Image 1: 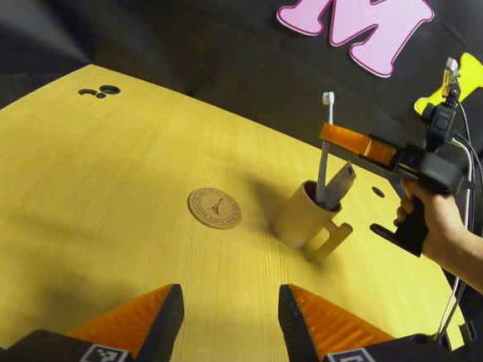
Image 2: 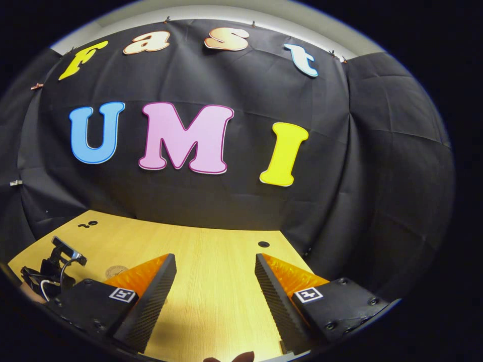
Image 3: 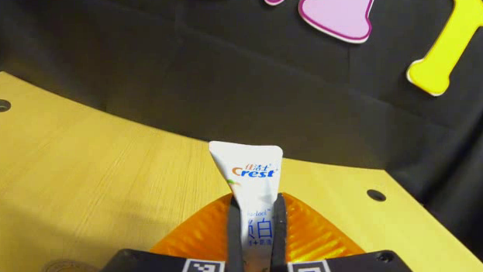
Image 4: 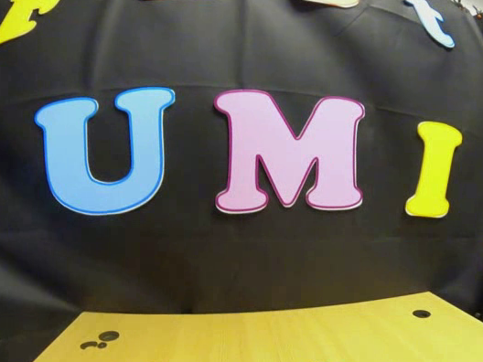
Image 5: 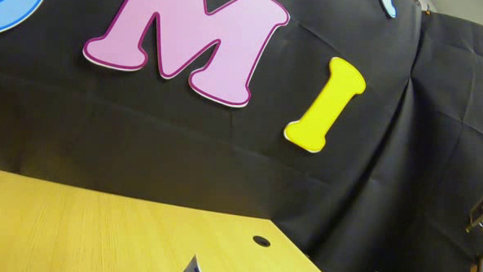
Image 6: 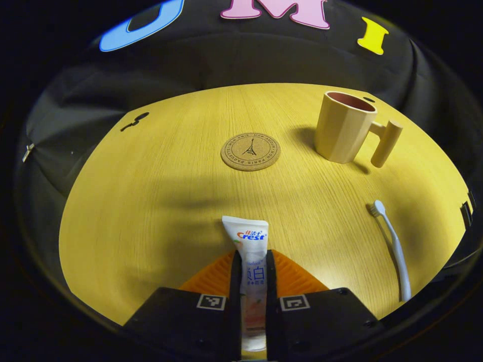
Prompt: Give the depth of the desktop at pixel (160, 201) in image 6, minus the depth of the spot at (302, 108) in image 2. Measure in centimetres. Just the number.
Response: -45.3

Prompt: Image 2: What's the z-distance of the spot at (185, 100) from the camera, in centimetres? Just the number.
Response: 53.4

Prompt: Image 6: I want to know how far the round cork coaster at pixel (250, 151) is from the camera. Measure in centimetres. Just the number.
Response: 23.3

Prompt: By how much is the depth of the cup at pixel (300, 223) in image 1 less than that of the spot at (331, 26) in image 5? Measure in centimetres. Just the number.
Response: 22.9

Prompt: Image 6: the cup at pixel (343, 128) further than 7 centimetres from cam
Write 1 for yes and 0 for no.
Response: 1

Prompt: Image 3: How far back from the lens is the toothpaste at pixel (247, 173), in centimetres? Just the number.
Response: 14.1

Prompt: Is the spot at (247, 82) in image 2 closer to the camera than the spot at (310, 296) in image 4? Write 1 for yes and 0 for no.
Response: 1

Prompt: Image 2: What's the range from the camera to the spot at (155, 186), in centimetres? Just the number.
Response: 62.0

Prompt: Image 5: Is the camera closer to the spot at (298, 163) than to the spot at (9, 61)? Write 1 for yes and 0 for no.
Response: 0

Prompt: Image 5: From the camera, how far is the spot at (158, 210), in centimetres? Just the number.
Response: 56.4

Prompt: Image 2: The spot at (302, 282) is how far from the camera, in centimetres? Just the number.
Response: 8.7

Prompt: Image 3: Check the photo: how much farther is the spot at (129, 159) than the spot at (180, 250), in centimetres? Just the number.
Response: 28.9

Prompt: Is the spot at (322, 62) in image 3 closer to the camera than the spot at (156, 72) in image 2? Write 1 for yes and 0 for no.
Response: 1

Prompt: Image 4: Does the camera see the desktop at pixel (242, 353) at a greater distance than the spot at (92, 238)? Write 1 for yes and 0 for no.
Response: 0

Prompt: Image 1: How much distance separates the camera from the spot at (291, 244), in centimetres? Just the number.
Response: 41.5

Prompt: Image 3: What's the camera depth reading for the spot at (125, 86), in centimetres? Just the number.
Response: 41.6

